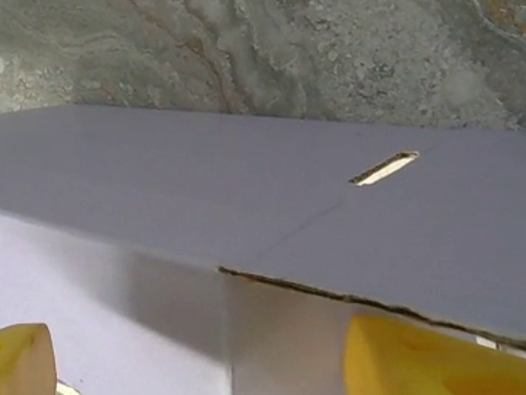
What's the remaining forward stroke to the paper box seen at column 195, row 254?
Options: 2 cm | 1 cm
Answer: 1 cm
